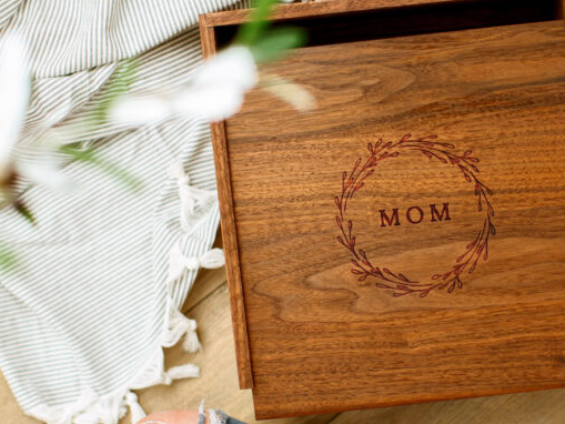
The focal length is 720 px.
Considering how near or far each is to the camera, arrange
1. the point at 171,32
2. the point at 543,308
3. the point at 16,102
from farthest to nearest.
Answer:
the point at 171,32 → the point at 543,308 → the point at 16,102

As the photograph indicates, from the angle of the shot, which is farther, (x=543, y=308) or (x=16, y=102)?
(x=543, y=308)

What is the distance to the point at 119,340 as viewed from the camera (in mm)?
1082

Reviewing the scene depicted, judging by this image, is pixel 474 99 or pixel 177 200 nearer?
pixel 474 99

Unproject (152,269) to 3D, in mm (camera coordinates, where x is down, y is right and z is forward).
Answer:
(83, -183, 1071)

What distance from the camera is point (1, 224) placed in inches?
42.5

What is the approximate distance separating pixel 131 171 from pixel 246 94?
27 cm

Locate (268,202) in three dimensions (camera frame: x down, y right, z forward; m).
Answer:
(-0.01, -0.02, 0.86)

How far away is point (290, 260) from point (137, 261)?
0.31 meters

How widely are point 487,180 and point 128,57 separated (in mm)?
532

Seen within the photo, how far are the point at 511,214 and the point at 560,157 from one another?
90 millimetres

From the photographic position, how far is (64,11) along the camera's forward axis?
1.03 metres

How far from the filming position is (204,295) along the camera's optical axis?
1083 mm

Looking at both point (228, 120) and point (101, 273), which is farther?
point (101, 273)

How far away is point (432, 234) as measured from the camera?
827 millimetres

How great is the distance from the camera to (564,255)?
81 centimetres

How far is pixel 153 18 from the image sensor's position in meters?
1.02

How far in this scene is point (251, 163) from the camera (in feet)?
2.85

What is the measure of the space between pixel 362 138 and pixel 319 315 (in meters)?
0.22

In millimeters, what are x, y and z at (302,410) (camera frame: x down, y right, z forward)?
(238, 25, 862)

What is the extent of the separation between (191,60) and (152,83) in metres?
0.06

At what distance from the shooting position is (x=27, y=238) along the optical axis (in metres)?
1.06

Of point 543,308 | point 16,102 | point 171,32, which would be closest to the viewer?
point 16,102
